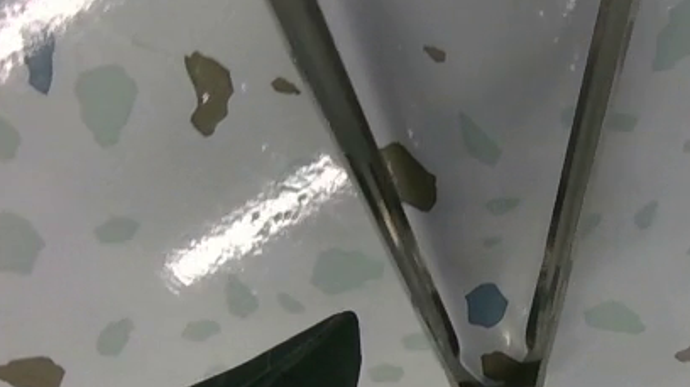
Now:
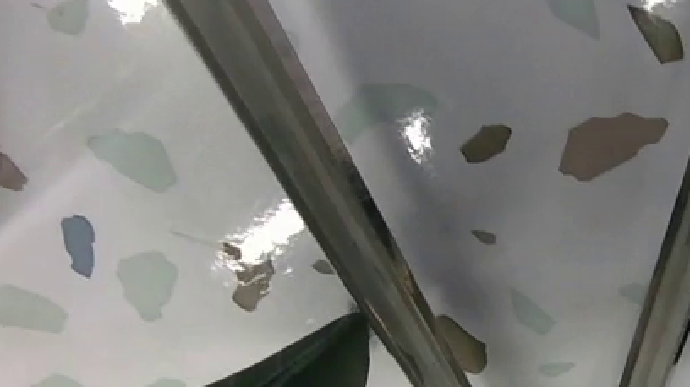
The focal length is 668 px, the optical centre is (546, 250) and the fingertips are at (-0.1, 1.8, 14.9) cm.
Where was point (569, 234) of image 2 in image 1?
[512, 52]
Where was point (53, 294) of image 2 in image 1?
[9, 114]
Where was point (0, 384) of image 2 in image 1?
out of view
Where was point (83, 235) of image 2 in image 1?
[43, 45]
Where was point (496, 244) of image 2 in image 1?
[446, 63]
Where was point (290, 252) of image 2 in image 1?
[248, 67]
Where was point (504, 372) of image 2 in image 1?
[453, 210]
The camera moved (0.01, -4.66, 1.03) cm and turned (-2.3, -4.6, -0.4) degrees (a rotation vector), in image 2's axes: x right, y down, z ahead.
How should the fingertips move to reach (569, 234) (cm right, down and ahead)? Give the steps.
Match in image 1: (512, 52)
Lens distortion: small
Corrected for the turn = (512, 52) rotated by (2.3, 4.6, 0.4) degrees = (567, 23)
Disparity in y = 23 - 234 = -211 px
Pixels from centre = 23 - 250 = -227 px
Depth = (focal length · move down - pixels from centre · move ahead) / disparity = (668 · (-4.66) - (-227) · 1.03) / (-211) = (-3112.88 - (-233.81)) / (-211) = -2879.07 / (-211) = 13.6 cm
Right of the camera = (x - centre x) · depth / focal length = (569 - 546) · 13.6 / 668 = 0.5 cm
Down from the camera = (y - centre y) · depth / focal length = (234 - 250) · 13.6 / 668 = -0.3 cm
From the fingertips = (right, down, depth) - fingertips = (0.5, -0.3, 13.6) - (-0.1, 1.8, 14.9) = (0.6, -2.1, -1.3) cm
Would the fingertips close on that exact spot? no
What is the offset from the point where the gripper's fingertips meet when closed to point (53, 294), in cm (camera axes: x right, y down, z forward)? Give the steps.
Match in image 1: (9, 114)
Lens distortion: small
Corrected for the turn = (9, 114) rotated by (2.3, 4.6, 0.4) degrees = (89, 91)
Disparity in y = 91 - 294 = -203 px
Pixels from centre = 91 - 250 = -159 px
Depth = (focal length · move down - pixels from centre · move ahead) / disparity = (668 · (-4.66) - (-159) · 1.03) / (-203) = (-3112.88 - (-163.77)) / (-203) = -2949.11 / (-203) = 14.5 cm
Right of the camera ≈ -10.9 cm
Down from the camera ≈ 1.0 cm
From the fingertips = (right, down, depth) - fingertips = (-10.9, 1.0, 14.5) - (-0.1, 1.8, 14.9) = (-10.8, -0.8, -0.4) cm
Would the fingertips close on that exact spot? no
